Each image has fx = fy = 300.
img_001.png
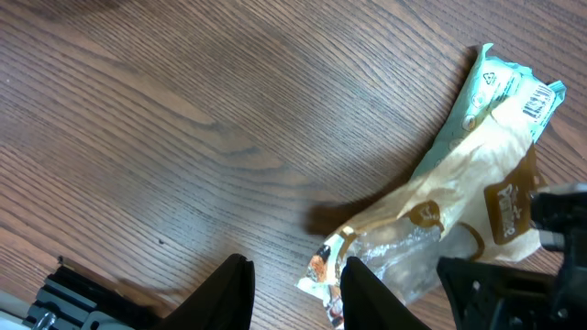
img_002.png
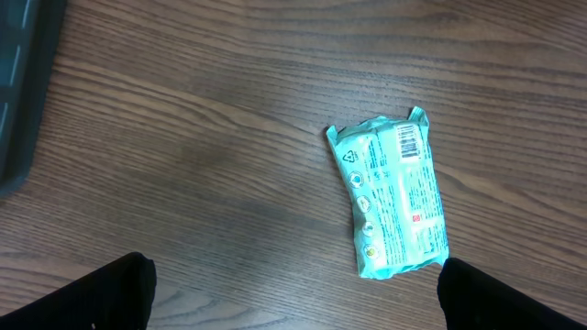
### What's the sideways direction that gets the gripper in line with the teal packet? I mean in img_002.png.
right

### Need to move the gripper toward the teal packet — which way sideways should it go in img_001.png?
right

